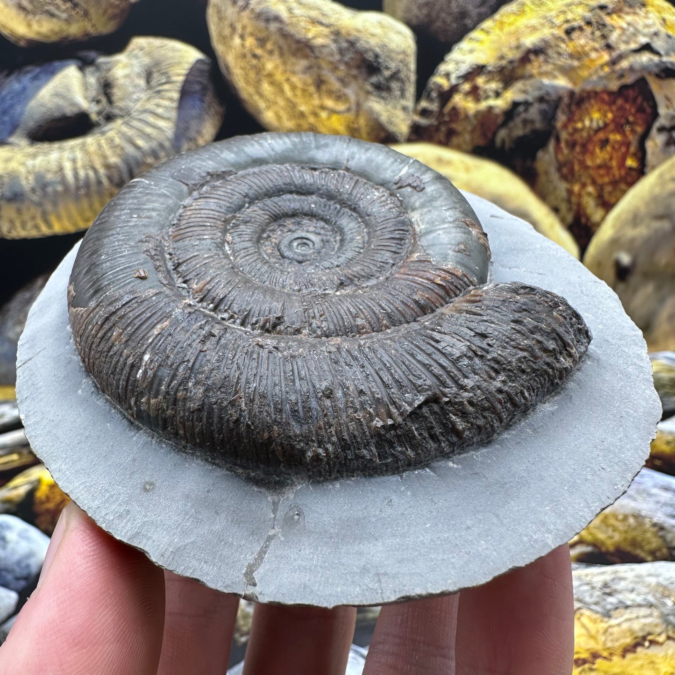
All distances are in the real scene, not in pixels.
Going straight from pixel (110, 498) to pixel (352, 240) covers 2 inches.
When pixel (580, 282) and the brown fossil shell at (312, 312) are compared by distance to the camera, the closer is the brown fossil shell at (312, 312).
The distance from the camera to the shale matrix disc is 4 inches.
